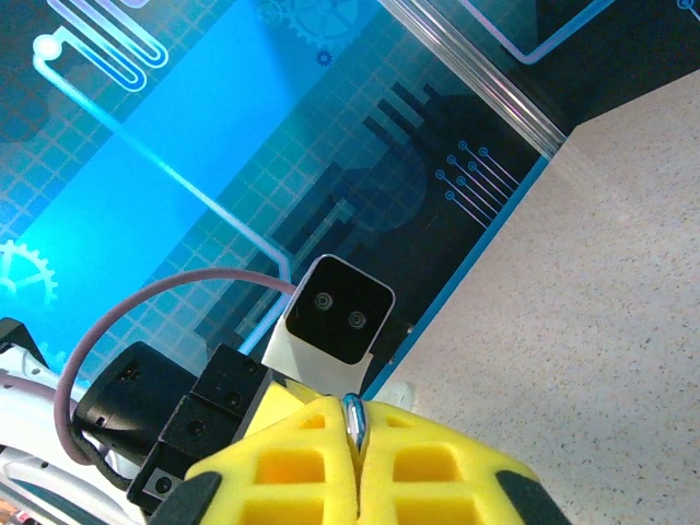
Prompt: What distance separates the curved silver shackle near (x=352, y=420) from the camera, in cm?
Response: 8.0 centimetres

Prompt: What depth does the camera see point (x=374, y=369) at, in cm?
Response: 77.6 centimetres

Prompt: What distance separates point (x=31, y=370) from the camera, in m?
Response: 0.338 metres

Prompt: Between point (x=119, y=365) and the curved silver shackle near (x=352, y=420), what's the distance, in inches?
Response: 7.7 inches

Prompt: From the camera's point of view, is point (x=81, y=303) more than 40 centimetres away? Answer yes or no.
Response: yes

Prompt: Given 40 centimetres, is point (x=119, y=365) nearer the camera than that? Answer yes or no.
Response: yes

